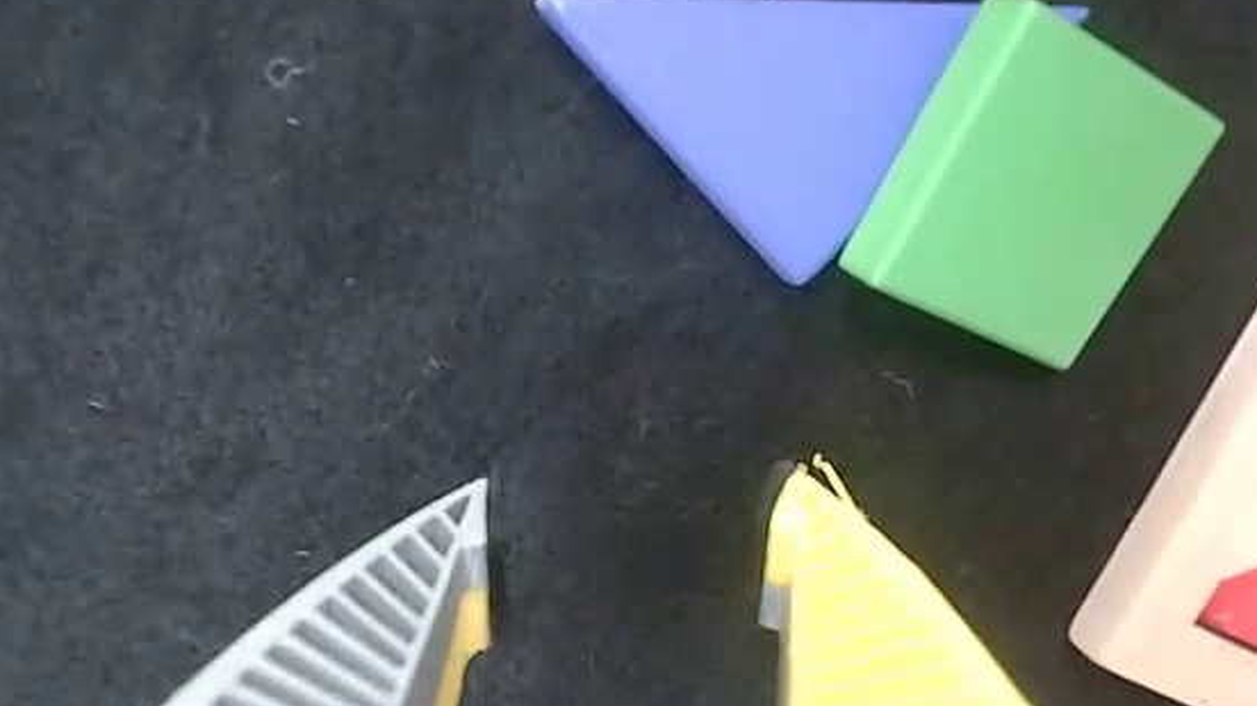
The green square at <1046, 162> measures 3 cm across.
